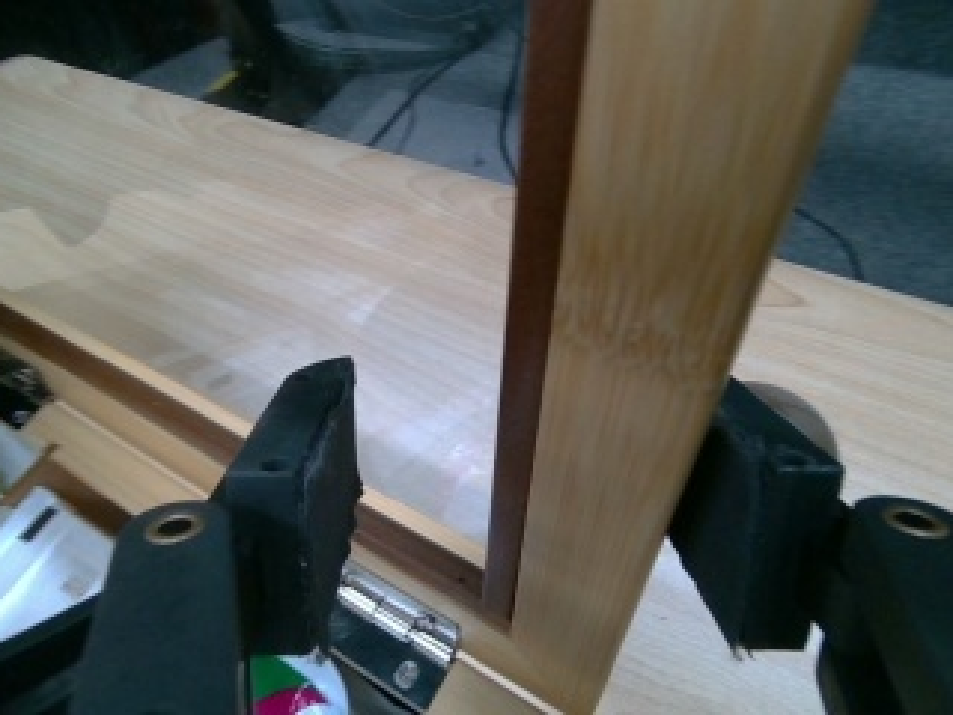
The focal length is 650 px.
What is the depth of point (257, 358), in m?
0.275
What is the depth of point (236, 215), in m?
0.331
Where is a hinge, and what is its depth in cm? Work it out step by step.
Position in the image: (397, 639)
Endpoints: (363, 676), (410, 596)
Size in pixels = sqrt((410 - 363)^2 + (676 - 596)^2) = 93 px
True size: about 2.0 cm
Depth = focal length * true size / size in pixels = 650 * 2.0 / 93 = 14.0 cm
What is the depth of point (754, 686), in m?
0.181
